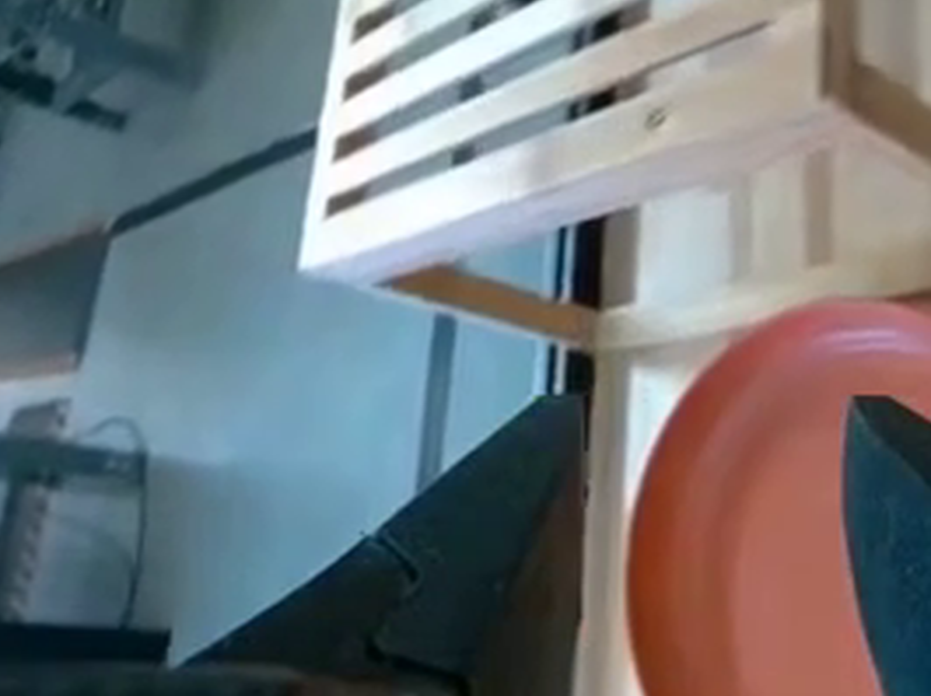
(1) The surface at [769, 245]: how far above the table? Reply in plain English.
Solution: It's 0.0 cm up.
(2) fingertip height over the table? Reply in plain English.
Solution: The tips are 29.7 cm up.
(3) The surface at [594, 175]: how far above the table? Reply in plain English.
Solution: Its height is 16.6 cm.
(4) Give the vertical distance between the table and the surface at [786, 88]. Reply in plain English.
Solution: Its height is 16.9 cm.
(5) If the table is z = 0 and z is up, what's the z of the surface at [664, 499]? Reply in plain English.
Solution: It's 2.6 cm up.
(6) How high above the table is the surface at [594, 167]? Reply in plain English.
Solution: Its height is 16.9 cm.
